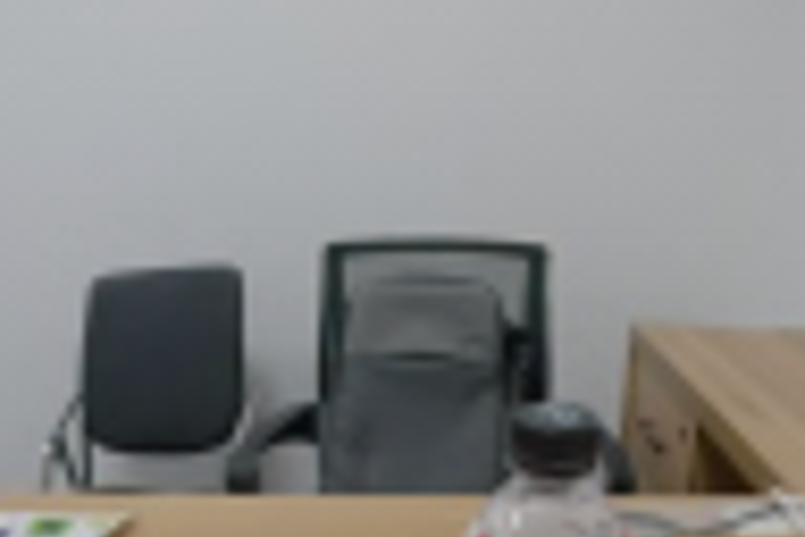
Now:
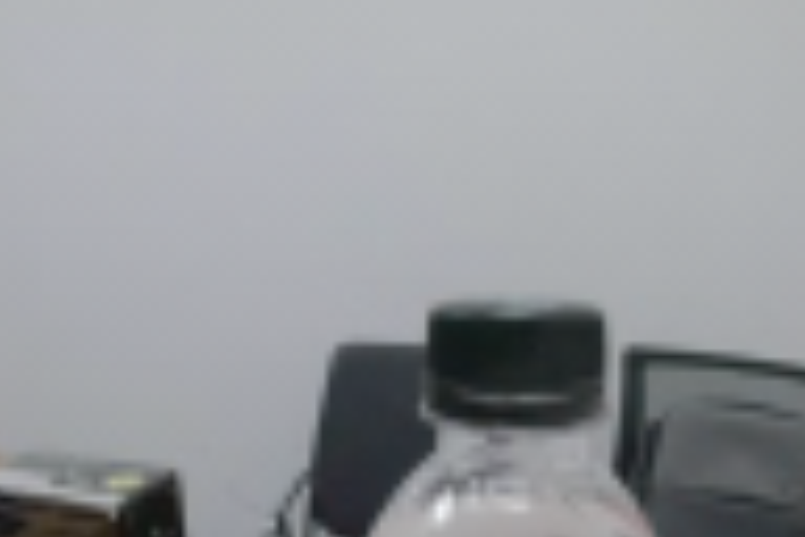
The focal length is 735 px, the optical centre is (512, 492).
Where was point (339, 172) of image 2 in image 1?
[90, 126]
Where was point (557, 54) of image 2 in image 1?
out of view
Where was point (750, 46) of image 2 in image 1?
out of view
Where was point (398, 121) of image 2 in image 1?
[137, 74]
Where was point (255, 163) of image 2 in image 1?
[21, 129]
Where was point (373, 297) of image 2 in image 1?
[124, 233]
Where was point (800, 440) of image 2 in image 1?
[475, 301]
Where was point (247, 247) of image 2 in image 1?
[17, 205]
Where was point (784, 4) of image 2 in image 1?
out of view
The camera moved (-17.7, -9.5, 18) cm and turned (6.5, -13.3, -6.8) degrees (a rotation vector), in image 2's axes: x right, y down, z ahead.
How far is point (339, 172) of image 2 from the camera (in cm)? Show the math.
Match in image 1: (90, 126)
Lens distortion: too large to triangulate
Depth by eye ~ 146.7 cm
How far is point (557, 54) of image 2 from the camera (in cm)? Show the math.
Match in image 1: out of view, so can't triangulate
Depth by eye ~ 131.7 cm
